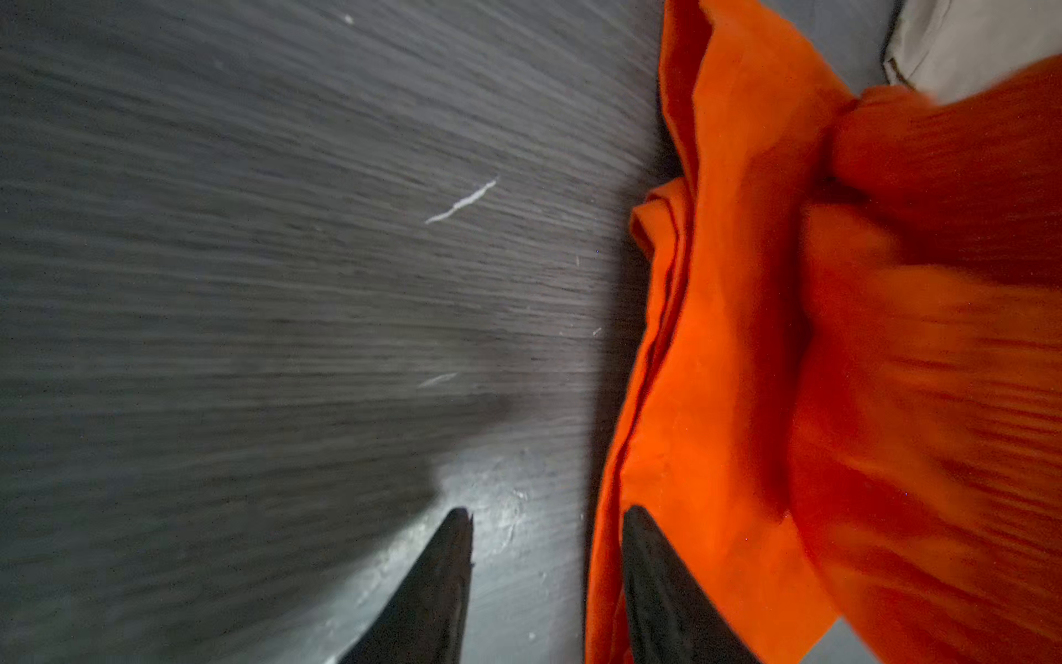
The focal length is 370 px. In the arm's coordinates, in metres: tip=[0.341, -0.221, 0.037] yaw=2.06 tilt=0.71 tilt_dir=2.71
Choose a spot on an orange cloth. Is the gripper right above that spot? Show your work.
Orange cloth: pixel (916, 468)
Spot straight below the gripper: (495, 493)
Offset right in the image ~ 0.105 m
Offset up in the image ~ 0.006 m
Image right, in the arm's axes = (cos(yaw), sin(yaw)) = (cos(2.06), sin(2.06)) = (-0.470, 0.883)
Image up, in the arm's axes = (-sin(yaw), cos(yaw)) = (-0.883, -0.470)
Move = offset right * image right + offset up * image up = 0.105 * (-0.470, 0.883) + 0.006 * (-0.883, -0.470) = (-0.055, 0.090) m
Target = tip + move = (0.341, -0.221) + (-0.055, 0.090) = (0.286, -0.131) m
Length of the move = sqrt((-0.055)**2 + 0.090**2) = 0.105 m
Lined up (within 0.02 m)? 0.105 >= 0.02, so no
